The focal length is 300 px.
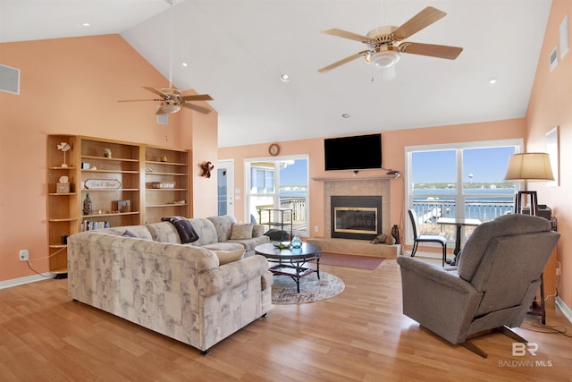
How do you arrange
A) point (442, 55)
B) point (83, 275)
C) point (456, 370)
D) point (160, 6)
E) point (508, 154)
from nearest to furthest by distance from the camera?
point (456, 370) → point (442, 55) → point (83, 275) → point (160, 6) → point (508, 154)

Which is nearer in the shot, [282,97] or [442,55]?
[442,55]

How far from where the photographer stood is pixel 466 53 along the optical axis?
4.25 metres

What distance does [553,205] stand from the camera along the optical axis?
3664mm

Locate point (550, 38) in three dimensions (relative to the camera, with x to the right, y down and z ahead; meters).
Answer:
(3.21, -1.84, 3.66)

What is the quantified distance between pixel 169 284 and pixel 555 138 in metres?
4.52

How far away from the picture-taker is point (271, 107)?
6.31m

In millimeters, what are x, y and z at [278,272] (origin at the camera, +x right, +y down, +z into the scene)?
(-106, 1132, 4203)

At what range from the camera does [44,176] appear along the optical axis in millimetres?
4609

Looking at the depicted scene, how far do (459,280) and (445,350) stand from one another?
60 cm

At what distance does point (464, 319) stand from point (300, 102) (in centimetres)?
465

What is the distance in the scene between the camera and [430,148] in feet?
19.3

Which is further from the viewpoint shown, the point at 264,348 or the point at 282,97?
the point at 282,97

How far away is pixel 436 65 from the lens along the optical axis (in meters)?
4.52

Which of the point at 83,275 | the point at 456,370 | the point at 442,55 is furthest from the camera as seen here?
the point at 83,275

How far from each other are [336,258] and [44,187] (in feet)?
16.5

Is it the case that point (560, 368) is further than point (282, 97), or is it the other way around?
point (282, 97)

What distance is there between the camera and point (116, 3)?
408 centimetres

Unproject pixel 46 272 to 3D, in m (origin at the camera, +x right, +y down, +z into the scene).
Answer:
(-3.67, 1.25, 4.64)

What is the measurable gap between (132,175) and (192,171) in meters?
1.20

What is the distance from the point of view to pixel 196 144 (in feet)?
21.6

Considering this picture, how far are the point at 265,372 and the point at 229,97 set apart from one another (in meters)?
5.35

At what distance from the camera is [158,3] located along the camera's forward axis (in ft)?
14.6
